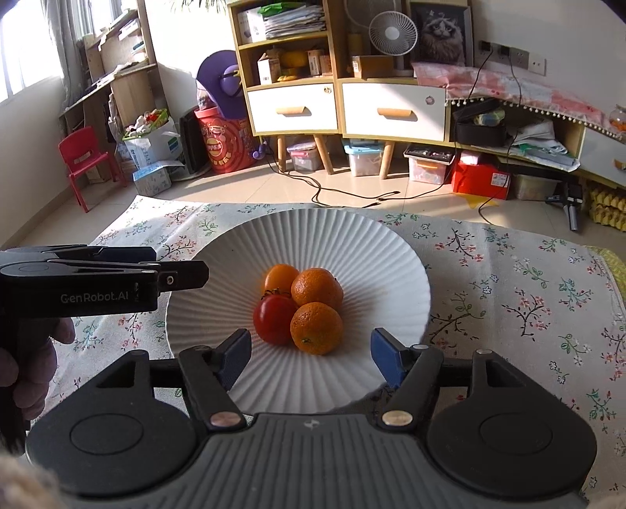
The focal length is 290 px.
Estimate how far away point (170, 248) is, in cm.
33.7
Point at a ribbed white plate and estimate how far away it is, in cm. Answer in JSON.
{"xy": [381, 274], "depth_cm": 23.6}
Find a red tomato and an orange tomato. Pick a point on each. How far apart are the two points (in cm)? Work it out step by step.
Red tomato: pixel (274, 311), depth ~ 20.7 cm
Orange tomato: pixel (281, 274), depth ~ 24.0 cm
Difference in the image plane ~ 2.6 cm
Depth difference = 24.0 - 20.7 = 3.3 cm
Distance = sqrt(difference in the image plane**2 + depth difference**2) = sqrt(2.6**2 + 3.3**2) = 4.2 cm
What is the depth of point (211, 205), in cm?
41.4
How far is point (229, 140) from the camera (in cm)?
121.5
